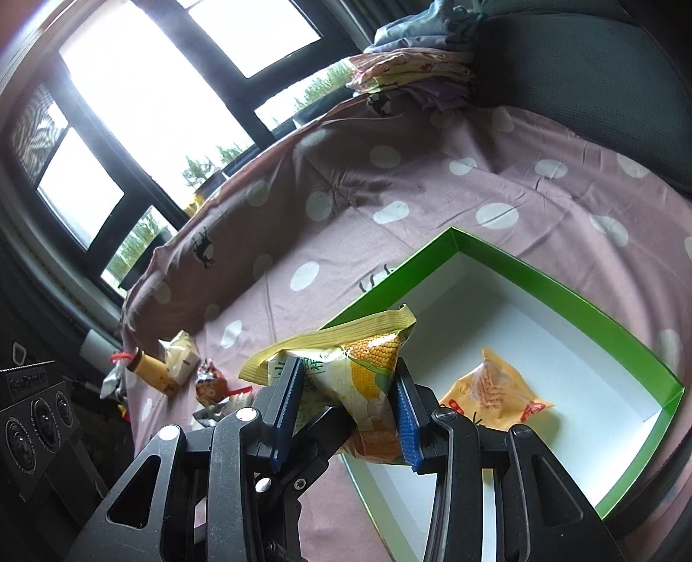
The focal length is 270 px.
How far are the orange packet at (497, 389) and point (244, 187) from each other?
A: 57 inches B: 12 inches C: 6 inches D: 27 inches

D

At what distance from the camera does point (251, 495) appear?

2 inches

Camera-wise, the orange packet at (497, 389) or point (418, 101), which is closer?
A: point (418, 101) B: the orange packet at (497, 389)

B

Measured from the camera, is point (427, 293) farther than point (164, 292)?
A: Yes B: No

B

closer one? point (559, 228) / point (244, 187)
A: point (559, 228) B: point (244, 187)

A

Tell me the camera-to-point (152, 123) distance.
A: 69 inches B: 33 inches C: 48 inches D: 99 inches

B

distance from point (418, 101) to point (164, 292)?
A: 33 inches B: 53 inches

A

